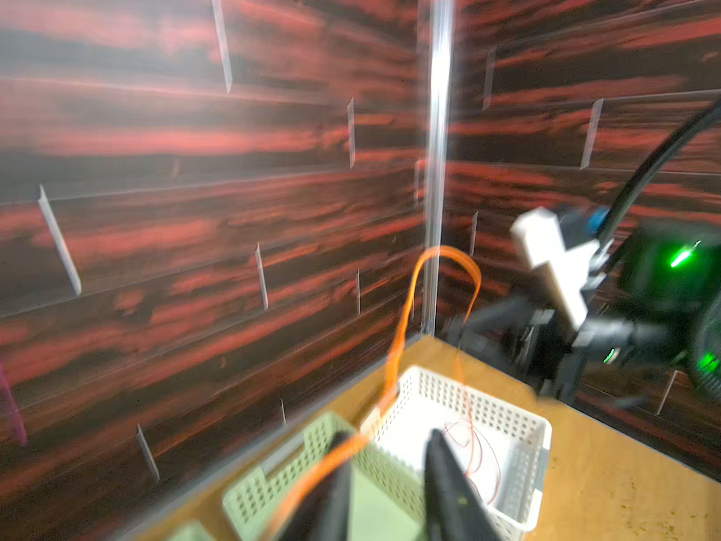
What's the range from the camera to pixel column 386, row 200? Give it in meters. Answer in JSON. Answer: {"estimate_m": 0.74}
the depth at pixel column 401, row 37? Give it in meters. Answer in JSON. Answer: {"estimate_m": 0.65}
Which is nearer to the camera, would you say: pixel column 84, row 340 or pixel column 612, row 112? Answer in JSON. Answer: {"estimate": "pixel column 84, row 340"}
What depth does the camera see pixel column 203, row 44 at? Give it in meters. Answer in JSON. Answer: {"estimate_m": 0.43}
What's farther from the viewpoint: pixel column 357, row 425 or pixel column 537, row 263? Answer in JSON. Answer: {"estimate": "pixel column 357, row 425"}
